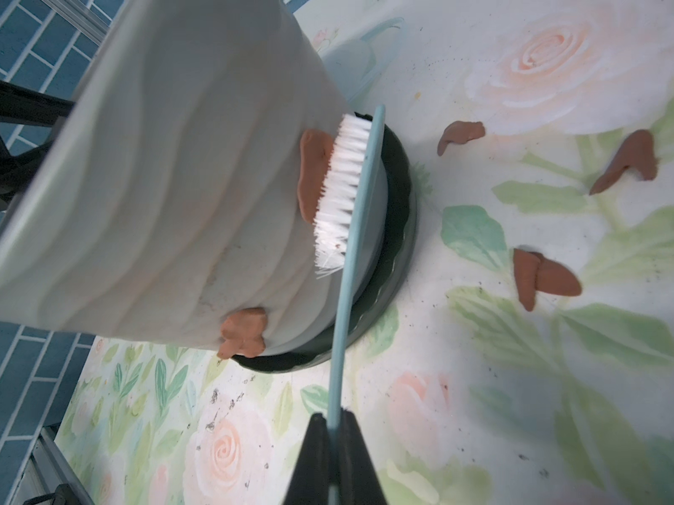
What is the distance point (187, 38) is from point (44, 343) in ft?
2.163

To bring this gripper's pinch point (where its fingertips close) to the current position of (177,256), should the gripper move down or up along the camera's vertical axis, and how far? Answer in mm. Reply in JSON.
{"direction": "up", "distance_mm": 52}

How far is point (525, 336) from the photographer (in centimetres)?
14.8

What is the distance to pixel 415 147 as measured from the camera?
0.761 feet

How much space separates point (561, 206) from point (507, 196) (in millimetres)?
27

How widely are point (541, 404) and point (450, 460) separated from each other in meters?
0.050

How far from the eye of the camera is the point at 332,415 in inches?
3.40

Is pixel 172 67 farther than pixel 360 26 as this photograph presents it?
No

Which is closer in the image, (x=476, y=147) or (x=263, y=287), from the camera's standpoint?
(x=263, y=287)

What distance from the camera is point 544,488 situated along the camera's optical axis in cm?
12.4

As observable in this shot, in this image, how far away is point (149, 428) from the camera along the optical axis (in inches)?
11.72

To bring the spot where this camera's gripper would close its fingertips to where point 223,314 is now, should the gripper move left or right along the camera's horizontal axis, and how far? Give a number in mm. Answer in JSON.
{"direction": "left", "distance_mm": 54}

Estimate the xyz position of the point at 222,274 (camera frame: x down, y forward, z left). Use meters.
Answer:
(0.010, 0.129, 0.053)

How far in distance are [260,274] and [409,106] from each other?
0.198m

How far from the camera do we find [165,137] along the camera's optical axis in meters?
0.092

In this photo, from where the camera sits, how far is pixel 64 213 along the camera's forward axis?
0.083m

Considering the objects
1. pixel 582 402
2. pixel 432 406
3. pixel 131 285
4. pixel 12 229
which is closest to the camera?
pixel 12 229

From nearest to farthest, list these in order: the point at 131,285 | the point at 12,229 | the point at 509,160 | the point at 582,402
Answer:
the point at 12,229
the point at 131,285
the point at 582,402
the point at 509,160

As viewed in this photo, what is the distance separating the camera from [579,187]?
160mm

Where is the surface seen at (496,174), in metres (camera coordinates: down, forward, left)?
(-0.046, 0.188, -0.101)

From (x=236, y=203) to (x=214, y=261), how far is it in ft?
0.088

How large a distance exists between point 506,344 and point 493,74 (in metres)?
0.181

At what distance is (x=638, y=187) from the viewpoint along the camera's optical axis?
146mm

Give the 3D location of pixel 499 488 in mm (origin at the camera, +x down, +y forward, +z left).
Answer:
(102, 131, -74)

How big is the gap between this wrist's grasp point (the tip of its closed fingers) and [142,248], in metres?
0.088

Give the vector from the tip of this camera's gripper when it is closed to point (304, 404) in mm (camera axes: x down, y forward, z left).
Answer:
(50, 110, 20)

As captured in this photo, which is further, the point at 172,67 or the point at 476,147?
the point at 476,147
